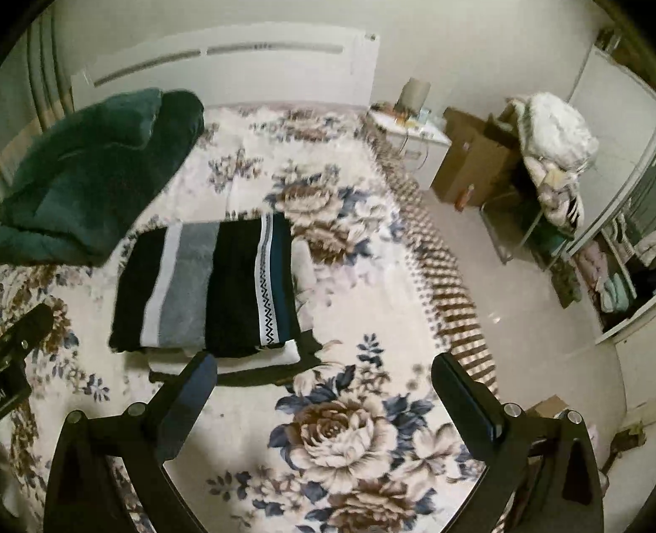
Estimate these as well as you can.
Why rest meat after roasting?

Resting lets the juices settle so less is lost when the meat is cut.

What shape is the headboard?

The headboard is roughly rectangular.

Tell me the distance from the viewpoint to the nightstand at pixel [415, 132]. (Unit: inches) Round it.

44 inches

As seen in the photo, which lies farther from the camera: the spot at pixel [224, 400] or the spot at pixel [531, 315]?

the spot at pixel [531, 315]

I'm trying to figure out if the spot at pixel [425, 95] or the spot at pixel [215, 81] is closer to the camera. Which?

the spot at pixel [215, 81]

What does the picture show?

A bedroom seen from above a bed with a floral cover, with folded fabrics on it, a white nightstand beside it, and black gripper parts in the foreground.

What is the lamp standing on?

The lamp is on the white nightstand next to the bed.

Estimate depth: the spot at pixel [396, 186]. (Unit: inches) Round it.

29 inches

